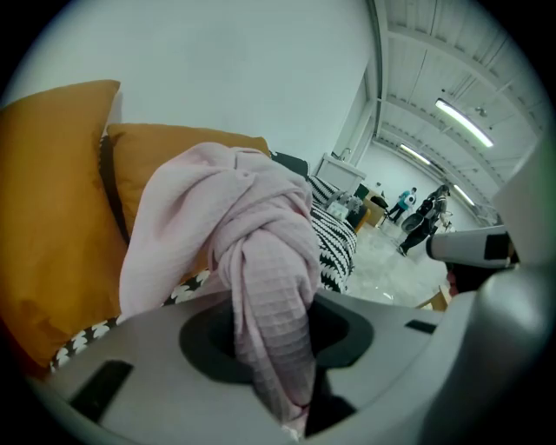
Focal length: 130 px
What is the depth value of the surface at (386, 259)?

Approximately 147.3 cm

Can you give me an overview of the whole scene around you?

A pink textured cloth hangs from my gripper in the middle of the view, with orange cushions and black-and-white patterned fabric behind it. To the right, a bright room with a pale floor and long ceiling lights stretches back, and figures can be seen in the distance. Part of a white robot arm is visible at the right edge.

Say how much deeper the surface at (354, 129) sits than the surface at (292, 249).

Approximately 210.4 cm

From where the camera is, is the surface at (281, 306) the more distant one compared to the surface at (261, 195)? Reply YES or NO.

NO

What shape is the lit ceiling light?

It is a long, thin, straight strip.

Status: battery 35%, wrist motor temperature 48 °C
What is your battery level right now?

It's at 35%.

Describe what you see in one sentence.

My gripper is holding a crumpled pink cloth in front of orange cushions, with a large bright room in the background.

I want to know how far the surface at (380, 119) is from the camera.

Approximately 247.4 cm

